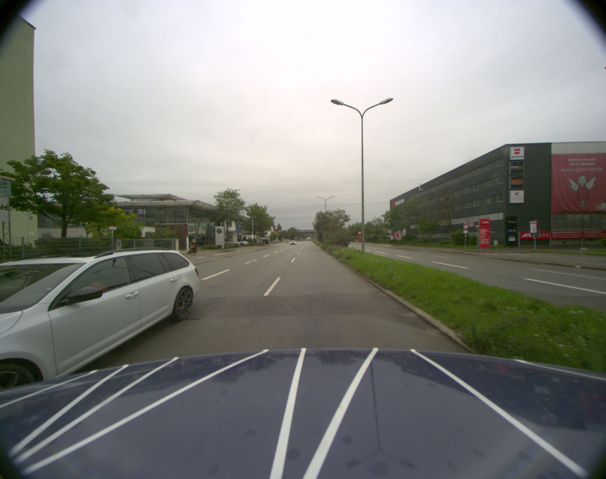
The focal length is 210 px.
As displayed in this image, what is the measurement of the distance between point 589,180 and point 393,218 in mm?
27172

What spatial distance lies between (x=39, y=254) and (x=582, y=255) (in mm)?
31670

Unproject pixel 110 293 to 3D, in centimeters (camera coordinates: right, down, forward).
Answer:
(-286, 76, 313)

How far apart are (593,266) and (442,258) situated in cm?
661

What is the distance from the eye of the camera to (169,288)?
12.8ft

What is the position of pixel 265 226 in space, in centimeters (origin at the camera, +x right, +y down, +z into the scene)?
(-1041, -421, 5798)

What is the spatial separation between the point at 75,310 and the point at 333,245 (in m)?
22.0

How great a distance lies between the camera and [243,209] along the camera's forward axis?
128ft

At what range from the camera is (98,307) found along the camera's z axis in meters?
2.46

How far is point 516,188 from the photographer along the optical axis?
25.1 metres

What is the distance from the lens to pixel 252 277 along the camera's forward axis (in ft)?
32.0

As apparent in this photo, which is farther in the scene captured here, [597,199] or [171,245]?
[597,199]

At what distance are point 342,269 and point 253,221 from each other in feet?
156

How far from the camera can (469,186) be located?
31465 mm

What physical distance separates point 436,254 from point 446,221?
16160 millimetres

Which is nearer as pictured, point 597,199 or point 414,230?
point 597,199

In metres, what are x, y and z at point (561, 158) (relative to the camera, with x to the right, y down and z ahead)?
(30.22, -9.71, 24.96)

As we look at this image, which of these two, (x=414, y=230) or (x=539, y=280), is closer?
(x=539, y=280)

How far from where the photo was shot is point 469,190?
1218 inches

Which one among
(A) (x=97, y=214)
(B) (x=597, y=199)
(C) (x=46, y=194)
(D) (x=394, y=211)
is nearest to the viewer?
(C) (x=46, y=194)

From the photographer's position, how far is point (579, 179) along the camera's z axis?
81.6ft

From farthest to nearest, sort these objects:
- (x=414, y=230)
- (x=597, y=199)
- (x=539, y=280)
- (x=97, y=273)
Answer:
(x=414, y=230) > (x=597, y=199) > (x=539, y=280) > (x=97, y=273)

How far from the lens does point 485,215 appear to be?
93.6ft
